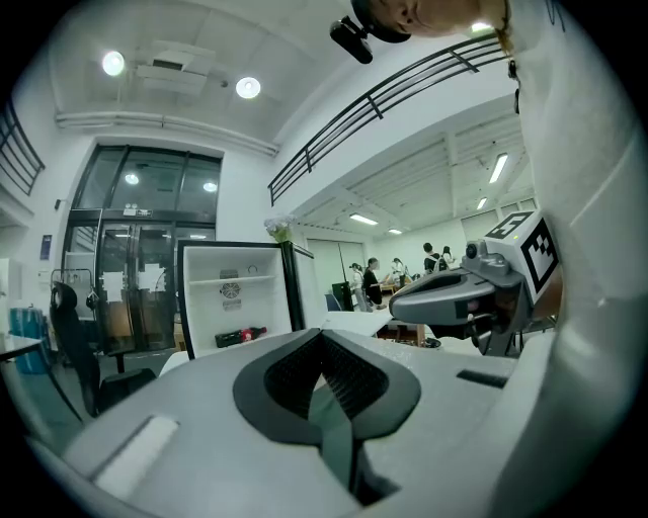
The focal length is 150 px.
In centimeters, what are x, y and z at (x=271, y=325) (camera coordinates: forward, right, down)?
(73.7, -26.7, 35.5)

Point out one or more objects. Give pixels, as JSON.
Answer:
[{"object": "shelf", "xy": [234, 280]}]

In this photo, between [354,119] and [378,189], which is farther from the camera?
[378,189]

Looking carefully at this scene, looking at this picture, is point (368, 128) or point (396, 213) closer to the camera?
point (368, 128)

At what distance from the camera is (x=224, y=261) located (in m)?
0.668

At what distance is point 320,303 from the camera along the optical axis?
35.51 inches

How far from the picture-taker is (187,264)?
1.429ft

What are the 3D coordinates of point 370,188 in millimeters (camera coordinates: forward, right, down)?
(2894, 957, -1408)

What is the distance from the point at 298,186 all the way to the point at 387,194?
1.994 metres

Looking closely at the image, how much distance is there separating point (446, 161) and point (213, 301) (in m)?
3.659

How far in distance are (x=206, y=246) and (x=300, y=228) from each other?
13.390 ft

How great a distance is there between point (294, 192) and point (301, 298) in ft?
9.831

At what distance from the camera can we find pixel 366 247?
6.807 meters

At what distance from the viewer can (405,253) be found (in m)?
6.043

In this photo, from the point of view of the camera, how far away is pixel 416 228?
18.932 feet

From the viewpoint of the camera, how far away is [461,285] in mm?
118

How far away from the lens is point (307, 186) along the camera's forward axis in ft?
9.263

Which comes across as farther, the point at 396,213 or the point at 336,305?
the point at 396,213
